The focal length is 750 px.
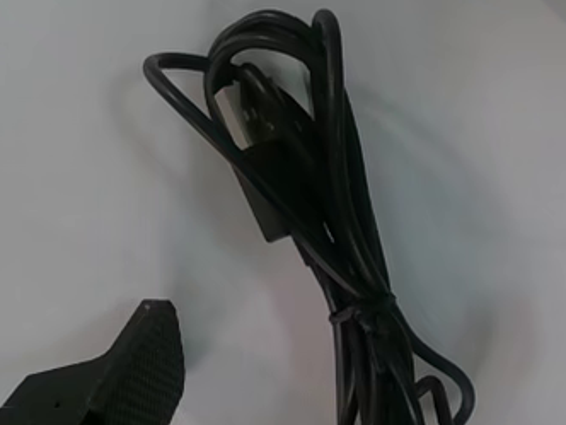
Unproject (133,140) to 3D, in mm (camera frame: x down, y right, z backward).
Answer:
(-14, -29, -155)

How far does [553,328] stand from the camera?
0.166 metres

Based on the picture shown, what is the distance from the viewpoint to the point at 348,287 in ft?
0.476

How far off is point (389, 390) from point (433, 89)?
6.5cm

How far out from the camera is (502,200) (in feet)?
0.535

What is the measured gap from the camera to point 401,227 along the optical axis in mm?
158

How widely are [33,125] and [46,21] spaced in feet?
0.065

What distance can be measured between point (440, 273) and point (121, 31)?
82 millimetres

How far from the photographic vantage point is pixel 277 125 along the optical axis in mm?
146

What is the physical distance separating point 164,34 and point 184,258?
4.5 cm

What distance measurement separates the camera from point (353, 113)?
0.515ft

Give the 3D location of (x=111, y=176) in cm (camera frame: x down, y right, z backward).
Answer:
(-0.7, -3.4, -15.4)

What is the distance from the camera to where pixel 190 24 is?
0.507ft

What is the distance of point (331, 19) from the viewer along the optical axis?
14.9 centimetres

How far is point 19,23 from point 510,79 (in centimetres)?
10.1

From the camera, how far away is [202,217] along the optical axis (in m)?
0.157

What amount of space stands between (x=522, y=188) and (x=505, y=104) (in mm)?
19

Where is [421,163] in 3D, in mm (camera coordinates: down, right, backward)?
(-10, 30, -160)
